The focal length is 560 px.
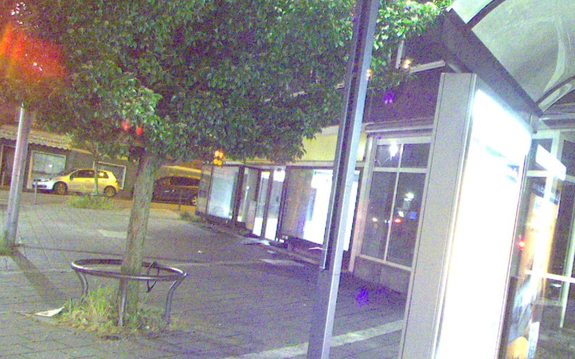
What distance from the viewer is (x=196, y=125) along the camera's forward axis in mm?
5813

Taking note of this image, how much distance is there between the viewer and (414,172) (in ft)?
36.2

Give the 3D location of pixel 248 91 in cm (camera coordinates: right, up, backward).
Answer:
(-38, 87, -602)

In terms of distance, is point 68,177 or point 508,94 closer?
point 508,94

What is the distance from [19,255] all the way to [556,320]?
9.32 metres

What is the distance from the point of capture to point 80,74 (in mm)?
4703

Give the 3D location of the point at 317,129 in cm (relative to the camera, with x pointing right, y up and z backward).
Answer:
(37, 56, -670)

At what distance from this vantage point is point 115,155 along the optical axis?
18.7 feet

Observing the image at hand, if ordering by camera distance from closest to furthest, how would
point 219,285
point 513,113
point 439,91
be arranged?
point 439,91 < point 513,113 < point 219,285

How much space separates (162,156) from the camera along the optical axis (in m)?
6.31

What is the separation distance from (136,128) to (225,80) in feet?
3.19

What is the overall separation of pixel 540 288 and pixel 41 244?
9.70 meters

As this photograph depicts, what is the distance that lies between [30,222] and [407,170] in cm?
1074

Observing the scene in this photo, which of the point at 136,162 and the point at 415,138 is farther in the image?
the point at 415,138

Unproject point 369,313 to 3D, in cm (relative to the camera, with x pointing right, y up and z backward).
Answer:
(124, -195, -817)

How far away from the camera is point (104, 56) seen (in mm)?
4767

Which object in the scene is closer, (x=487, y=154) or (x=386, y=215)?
(x=487, y=154)

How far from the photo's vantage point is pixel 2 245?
10.6 meters

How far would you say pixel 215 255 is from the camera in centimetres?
1327

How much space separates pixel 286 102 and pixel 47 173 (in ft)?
101

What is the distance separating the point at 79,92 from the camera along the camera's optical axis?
4.75 meters

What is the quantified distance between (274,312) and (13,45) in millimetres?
4259

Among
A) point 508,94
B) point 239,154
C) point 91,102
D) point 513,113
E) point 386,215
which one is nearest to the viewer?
point 508,94
